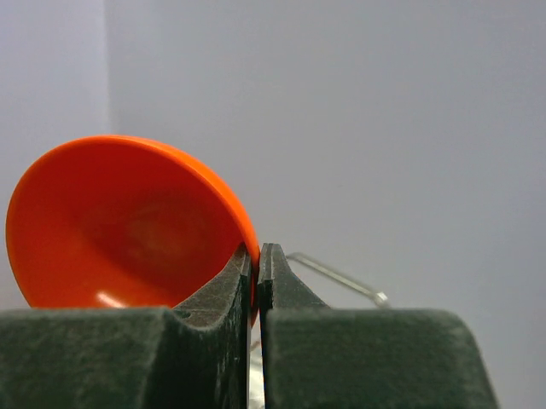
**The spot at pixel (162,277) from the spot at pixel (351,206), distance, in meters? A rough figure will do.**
0.53

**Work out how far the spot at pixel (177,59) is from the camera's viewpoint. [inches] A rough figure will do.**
27

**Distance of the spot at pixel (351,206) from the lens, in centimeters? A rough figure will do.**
67

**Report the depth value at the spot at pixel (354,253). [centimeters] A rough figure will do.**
69

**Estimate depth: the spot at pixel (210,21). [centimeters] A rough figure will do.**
65

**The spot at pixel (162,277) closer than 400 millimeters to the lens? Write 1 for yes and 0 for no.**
1

